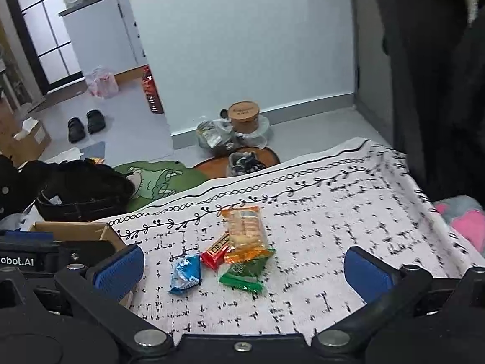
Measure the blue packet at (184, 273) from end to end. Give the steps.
True size ≈ 4.2 cm
Endpoints: (184, 257), (185, 292)
Size in the image = √((185 - 184)² + (292 - 257)²) = 35 px
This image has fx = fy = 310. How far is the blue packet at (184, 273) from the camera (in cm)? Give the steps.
Depth = focal length · true size / size in the image = 310 · 4.2 / 35 = 37.2 cm
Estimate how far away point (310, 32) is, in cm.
126.7
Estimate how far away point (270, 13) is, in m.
1.194
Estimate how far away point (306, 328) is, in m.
0.294
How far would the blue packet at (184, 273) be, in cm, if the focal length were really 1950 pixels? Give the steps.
Depth = focal length · true size / size in the image = 1950 · 4.2 / 35 = 234.0 cm
